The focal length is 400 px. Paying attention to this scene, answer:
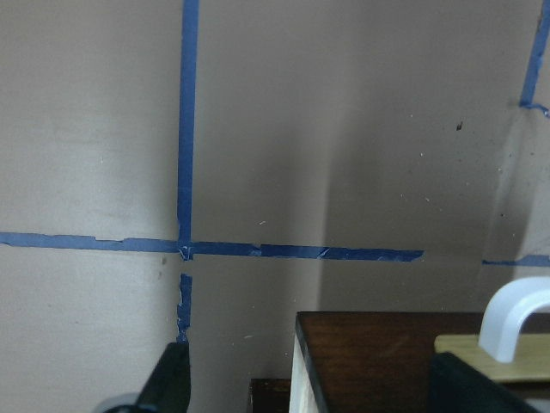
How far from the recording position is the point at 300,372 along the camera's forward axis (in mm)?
186

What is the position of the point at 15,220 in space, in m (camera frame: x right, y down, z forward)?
(-0.182, 0.009, 0.276)

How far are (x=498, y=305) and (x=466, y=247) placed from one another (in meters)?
0.164

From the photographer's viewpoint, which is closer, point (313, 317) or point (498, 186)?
point (313, 317)

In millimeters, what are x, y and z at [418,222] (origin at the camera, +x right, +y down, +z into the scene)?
(109, 11, 309)

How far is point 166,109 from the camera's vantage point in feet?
0.880

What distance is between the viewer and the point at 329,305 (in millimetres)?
319

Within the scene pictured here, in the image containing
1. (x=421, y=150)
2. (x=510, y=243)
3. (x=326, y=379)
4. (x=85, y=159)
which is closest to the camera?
(x=326, y=379)

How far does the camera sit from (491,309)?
168 millimetres

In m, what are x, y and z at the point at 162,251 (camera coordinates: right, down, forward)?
(-0.084, 0.032, 0.293)

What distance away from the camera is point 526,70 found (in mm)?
288

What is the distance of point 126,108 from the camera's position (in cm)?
26.5

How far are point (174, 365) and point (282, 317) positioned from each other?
19.6 cm

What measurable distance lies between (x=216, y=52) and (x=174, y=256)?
0.482 feet

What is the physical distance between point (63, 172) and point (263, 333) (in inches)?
7.46

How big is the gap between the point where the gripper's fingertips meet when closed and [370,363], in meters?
0.031

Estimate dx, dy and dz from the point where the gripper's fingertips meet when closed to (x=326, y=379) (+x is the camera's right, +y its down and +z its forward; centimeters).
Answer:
(0.8, 1.3, 0.3)

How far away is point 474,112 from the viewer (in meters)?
0.292

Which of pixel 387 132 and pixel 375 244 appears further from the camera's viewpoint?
pixel 375 244

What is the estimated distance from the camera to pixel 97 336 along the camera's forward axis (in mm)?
304

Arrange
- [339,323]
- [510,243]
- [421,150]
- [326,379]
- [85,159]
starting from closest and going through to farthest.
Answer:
[326,379]
[339,323]
[85,159]
[421,150]
[510,243]

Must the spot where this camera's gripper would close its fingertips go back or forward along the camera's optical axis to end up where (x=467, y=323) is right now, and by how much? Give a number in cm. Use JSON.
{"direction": "forward", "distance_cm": 3.6}

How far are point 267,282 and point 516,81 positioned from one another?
9.30 inches

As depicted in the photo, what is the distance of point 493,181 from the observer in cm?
30.7

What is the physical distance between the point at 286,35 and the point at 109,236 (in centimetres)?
18.6

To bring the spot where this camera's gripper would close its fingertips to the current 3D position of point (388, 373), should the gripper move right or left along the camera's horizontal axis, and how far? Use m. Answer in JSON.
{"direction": "right", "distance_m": 0.034}

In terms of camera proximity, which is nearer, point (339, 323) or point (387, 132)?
point (339, 323)
